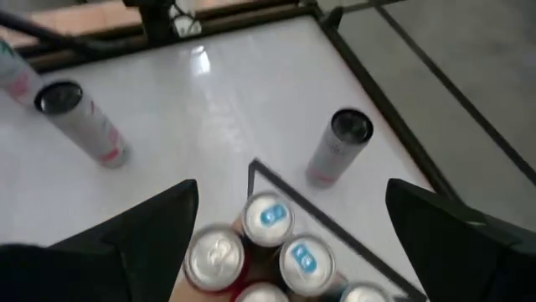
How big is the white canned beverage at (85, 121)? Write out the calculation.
True span ≈ 15.4 cm
Edge pixels: (45, 85), (125, 158)
Span in the image = √((125 - 45)² + (158 - 85)²) = 108 px
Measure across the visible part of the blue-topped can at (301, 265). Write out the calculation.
True span ≈ 5.0 cm
Edge pixels: (279, 265), (335, 265)
Span in the image = 335 - 279 = 56 px
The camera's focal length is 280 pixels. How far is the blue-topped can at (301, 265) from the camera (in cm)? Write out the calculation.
Depth = focal length × true span / span in the image = 280 × 5.0 / 56 = 25.0 cm
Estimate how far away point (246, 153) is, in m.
0.49
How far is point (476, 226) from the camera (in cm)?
7.3
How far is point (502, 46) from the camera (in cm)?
198.6
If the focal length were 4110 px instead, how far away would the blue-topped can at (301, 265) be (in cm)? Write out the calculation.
Depth = focal length × true span / span in the image = 4110 × 5.0 / 56 = 367.0 cm
